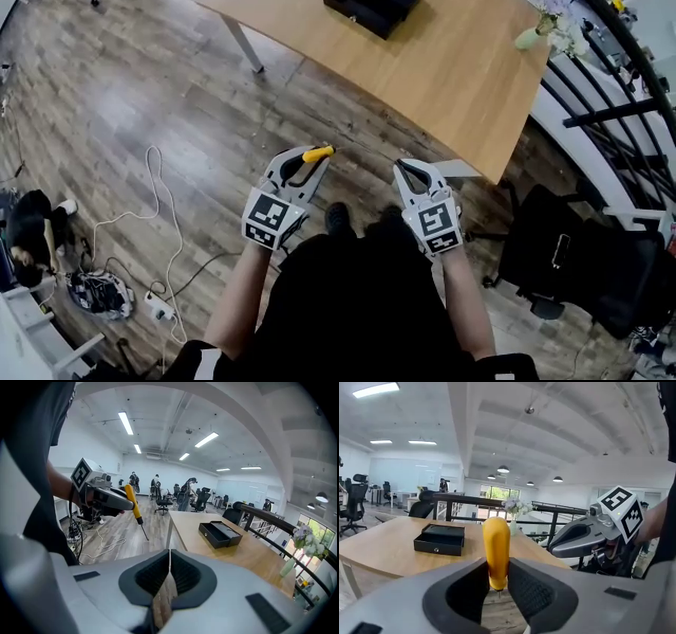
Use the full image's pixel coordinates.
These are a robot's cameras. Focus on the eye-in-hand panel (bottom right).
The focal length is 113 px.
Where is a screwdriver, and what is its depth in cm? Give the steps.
Position in the image: (495, 549)
Endpoints: (485, 554), (509, 554)
Span in the image = 509 - 485 = 24 px
Real span ~ 2.1 cm
Depth = focal length * real span / span in the image = 113 * 2.1 / 24 = 9.9 cm
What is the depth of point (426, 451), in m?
4.67
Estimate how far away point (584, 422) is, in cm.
264.7
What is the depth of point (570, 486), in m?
5.95
